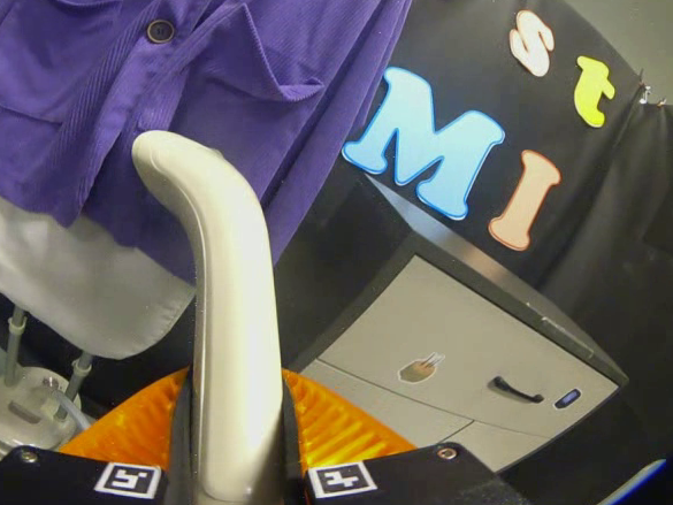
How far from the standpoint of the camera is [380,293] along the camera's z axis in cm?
33.8

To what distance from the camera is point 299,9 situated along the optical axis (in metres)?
0.246

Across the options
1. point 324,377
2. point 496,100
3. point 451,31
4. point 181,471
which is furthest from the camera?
point 496,100

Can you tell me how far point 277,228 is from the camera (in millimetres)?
325

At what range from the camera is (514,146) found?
914mm

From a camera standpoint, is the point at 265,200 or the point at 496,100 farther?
the point at 496,100

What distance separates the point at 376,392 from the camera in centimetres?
40.6

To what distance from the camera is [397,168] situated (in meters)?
0.856

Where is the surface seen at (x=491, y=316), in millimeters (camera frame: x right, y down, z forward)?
(166, 79, 369)

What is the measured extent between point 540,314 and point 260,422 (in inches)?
15.02

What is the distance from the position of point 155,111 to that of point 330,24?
0.166 m

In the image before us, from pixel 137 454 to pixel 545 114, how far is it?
1.182 meters

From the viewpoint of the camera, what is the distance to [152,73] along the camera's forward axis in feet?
0.713

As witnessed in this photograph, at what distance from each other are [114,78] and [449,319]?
1.255ft

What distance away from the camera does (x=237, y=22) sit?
0.214 m

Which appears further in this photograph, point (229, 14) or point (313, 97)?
point (313, 97)

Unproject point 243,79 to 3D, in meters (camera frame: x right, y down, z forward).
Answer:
(-0.061, -0.142, 0.238)

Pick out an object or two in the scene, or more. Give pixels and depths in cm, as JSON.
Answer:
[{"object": "white ironing board", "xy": [63, 265], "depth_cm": 28.6}, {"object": "grey cabinet", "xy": [466, 357], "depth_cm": 39.3}, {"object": "garment steamer", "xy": [224, 288], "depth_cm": 12.8}, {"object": "purple corduroy jacket", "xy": [190, 22], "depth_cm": 21.3}]
